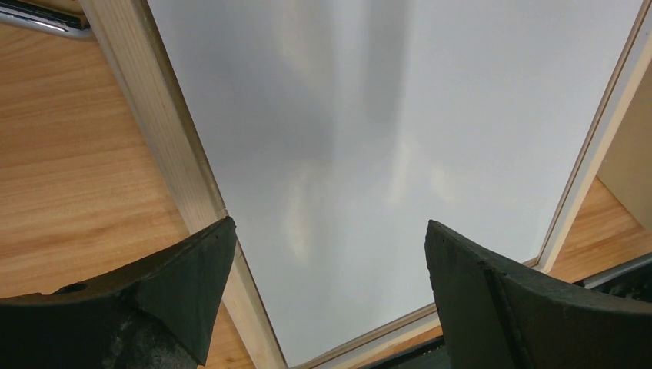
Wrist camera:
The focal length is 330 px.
Q1. The rail at [177, 154]: how far in front of the fingers, along the direction the hand points? Roughly is fine.
A1. roughly 23 millimetres

Q2. Figure out the distance from the fingertips to the white sheet at [385, 154]. Roughly is fine.
A2. roughly 80 millimetres

Q3. Lateral offset, tool tip to the rail at [177, 154]? Roughly is fine.
A3. 67 millimetres left

